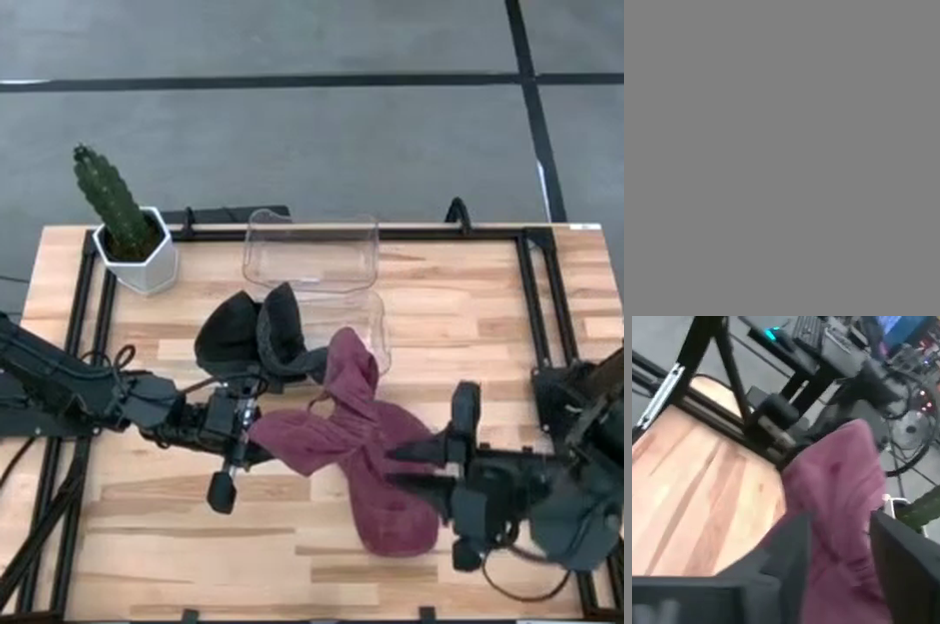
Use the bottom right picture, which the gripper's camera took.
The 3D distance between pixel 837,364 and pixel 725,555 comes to 0.87 meters.
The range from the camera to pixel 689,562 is 0.49 meters.
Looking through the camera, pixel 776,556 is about 0.07 meters away.
